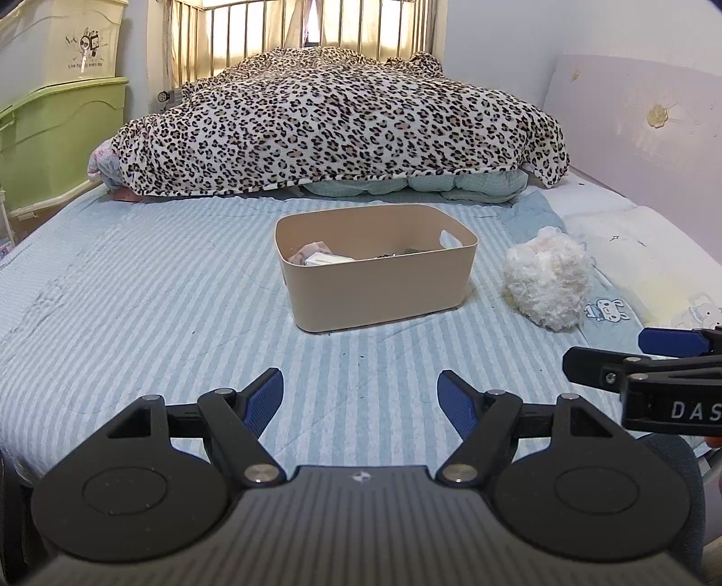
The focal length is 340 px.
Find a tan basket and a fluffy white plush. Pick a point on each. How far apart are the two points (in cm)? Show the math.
Tan basket: pixel (374, 290), depth ~ 44.9 cm
Fluffy white plush: pixel (547, 269), depth ~ 47.8 cm
Offset in the image plane ~ 27.9 cm
Depth offset = 47.8 - 44.9 = 2.9 cm
Distance = sqrt(offset in the image plane**2 + depth offset**2) = sqrt(27.9**2 + 2.9**2) = 28.1 cm
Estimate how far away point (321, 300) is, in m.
0.439
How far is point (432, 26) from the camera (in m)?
1.300
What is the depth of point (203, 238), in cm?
68.9
